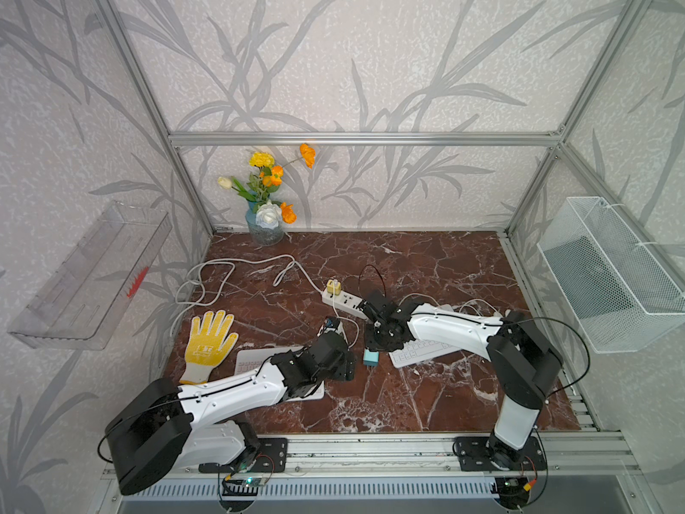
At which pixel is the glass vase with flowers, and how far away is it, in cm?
(266, 218), 90.1 cm
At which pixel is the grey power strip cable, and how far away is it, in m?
(226, 261), 1.137 m
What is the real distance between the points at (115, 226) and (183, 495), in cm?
64.6
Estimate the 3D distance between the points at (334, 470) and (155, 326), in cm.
64.3
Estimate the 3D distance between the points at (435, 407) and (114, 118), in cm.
108.4
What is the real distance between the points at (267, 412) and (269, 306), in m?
0.32
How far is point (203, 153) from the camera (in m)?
1.01
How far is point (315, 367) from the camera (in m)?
0.63
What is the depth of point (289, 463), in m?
0.74
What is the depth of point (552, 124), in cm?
95.0
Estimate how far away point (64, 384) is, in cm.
64.4
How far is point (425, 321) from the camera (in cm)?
61.0
